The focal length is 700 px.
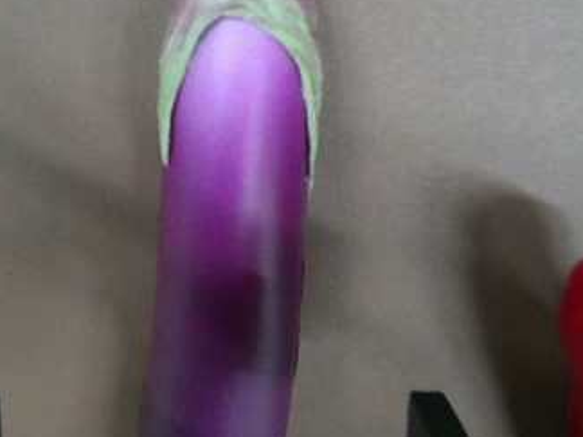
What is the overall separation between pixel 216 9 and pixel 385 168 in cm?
6.7

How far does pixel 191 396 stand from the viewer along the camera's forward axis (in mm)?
154

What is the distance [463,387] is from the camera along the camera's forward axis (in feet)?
0.66

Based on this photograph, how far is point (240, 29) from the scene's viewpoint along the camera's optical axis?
0.443 ft

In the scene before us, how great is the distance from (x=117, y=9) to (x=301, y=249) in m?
0.07

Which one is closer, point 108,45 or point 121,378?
point 108,45

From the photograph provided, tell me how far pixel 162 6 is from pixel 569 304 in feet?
0.39

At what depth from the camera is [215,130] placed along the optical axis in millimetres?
139

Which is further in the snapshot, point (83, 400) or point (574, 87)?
point (83, 400)

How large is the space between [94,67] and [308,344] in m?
0.09

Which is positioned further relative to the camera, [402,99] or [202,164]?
[402,99]

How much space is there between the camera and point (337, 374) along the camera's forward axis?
0.657 ft

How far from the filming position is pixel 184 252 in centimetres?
14.7

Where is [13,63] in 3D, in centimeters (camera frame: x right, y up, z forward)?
(-7.1, 3.9, 17.1)

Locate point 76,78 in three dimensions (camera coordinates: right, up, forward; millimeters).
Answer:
(-55, 36, 173)

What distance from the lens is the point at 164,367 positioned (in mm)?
158

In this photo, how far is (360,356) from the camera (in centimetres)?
19.8

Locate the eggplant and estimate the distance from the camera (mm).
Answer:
(229,303), 147 mm
